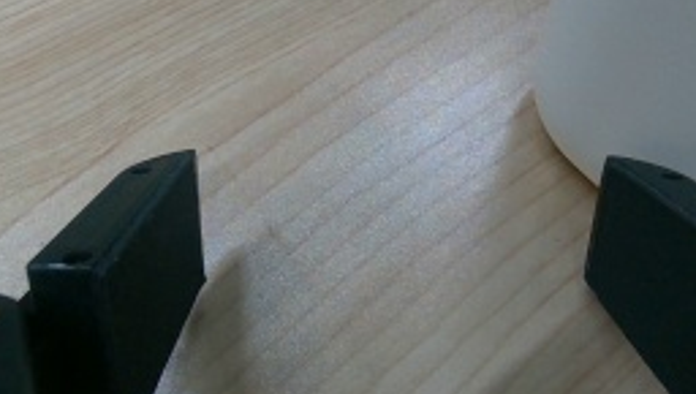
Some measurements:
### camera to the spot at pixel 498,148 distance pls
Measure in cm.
12.4 cm

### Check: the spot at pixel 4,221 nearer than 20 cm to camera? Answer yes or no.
yes

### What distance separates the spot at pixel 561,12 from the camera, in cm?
10.6 cm

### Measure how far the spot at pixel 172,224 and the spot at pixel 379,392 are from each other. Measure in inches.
1.8 in

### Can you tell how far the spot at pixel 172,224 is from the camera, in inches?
3.3 in

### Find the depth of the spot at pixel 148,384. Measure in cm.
7.6 cm

